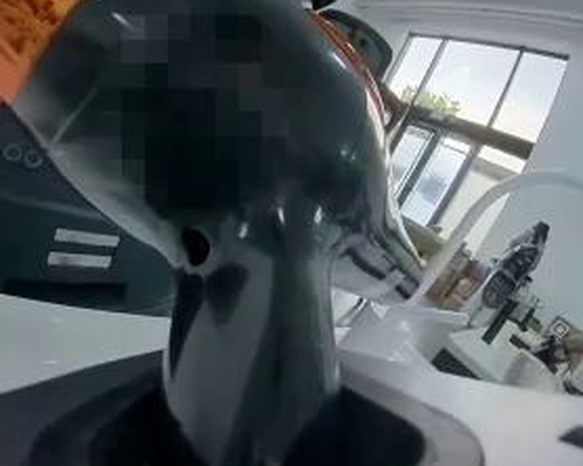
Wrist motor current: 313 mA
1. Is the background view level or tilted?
Tilted
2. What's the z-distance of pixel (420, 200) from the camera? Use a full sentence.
Seen from the camera, pixel (420, 200) lies at a depth of 5.553 metres.
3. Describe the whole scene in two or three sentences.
A large, glossy dark object fills much of the view, with a wide upper part narrowing to a stem below. Behind it is a bright room with white walls, tall windows and white furniture, and the view is tilted. Something orange shows in the top left corner.
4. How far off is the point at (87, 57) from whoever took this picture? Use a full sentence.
The distance between the lens and the point at (87, 57) is 0.050 metres.
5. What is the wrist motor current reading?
313 mA
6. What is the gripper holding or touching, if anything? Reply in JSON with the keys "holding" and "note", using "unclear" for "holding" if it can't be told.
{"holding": "unclear", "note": "a glossy dark object is close to the camera, but no clear grip on it can be seen"}
